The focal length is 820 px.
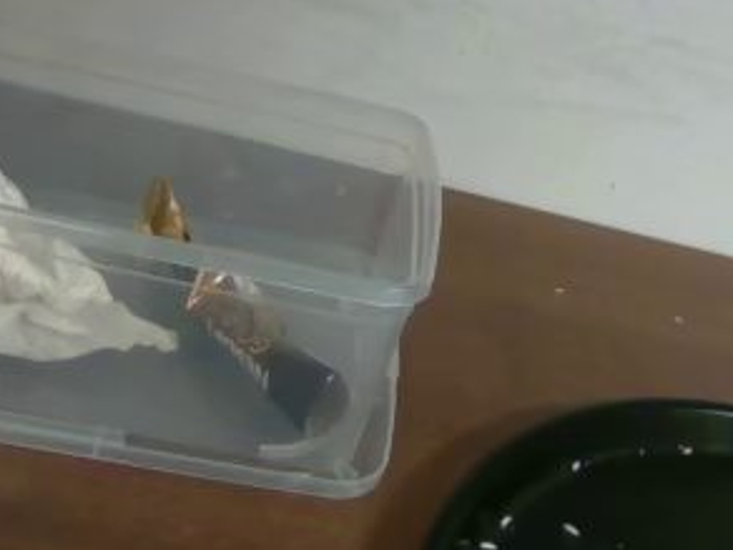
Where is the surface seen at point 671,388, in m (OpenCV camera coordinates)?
(0.173, 0.064, 0.458)

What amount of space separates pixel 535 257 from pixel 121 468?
1.083 feet

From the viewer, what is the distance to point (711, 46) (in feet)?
1.83

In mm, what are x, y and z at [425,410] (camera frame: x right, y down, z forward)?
(29, 66, 397)

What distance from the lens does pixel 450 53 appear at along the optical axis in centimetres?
58.2

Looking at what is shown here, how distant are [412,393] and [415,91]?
10.72 inches

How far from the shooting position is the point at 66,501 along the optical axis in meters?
0.31

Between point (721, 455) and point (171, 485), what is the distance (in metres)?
0.27

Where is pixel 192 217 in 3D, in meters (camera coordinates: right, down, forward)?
(-0.102, -0.034, 0.480)

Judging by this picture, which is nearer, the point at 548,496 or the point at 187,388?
the point at 187,388

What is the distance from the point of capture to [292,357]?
30.6 cm

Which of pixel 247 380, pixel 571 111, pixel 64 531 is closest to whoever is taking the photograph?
pixel 64 531

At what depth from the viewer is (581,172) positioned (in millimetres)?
615

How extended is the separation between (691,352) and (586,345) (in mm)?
72

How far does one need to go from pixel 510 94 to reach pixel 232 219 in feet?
0.78

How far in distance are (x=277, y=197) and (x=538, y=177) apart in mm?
241

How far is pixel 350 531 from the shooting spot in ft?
1.06

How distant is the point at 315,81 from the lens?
0.60 metres

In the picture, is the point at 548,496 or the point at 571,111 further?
the point at 571,111

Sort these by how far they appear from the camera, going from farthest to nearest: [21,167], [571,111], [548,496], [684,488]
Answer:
[571,111], [21,167], [684,488], [548,496]

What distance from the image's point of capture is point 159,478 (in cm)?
32.5

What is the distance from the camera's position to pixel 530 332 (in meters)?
0.48

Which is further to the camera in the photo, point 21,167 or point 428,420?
point 21,167
